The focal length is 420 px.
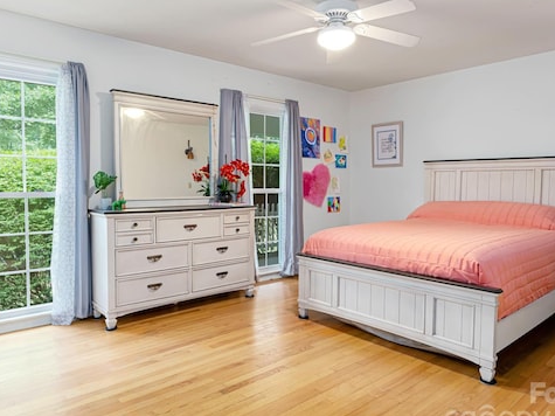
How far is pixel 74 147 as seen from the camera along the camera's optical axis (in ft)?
11.2

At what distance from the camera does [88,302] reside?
3.55m

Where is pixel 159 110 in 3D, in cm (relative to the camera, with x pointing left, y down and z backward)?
(112, -93, -394)

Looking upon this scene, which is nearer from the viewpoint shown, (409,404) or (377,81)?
(409,404)

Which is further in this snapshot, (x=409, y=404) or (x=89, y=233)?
(x=89, y=233)

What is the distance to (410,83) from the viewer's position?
17.0 ft

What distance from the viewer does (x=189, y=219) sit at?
3.77 m

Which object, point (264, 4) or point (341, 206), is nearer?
point (264, 4)

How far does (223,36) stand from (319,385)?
2908 mm

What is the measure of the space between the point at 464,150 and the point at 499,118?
1.61 feet

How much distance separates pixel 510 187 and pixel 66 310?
4378 mm

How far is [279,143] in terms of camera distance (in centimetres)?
517

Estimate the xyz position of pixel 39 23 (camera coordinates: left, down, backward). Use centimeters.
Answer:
(190, -147, -328)

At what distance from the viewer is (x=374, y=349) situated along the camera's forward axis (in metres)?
2.97

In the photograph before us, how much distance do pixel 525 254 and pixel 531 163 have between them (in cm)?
172

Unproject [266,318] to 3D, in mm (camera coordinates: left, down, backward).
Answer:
(92, 955, -3614)

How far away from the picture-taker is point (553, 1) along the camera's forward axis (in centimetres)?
288

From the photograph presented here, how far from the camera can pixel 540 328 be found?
3.38 m

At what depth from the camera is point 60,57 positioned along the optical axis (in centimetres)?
340

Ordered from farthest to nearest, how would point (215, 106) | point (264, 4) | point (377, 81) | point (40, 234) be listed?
point (377, 81), point (215, 106), point (40, 234), point (264, 4)

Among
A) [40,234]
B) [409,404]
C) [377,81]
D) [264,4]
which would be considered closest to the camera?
[409,404]

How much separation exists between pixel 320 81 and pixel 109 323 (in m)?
3.70

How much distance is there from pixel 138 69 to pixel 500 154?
150 inches
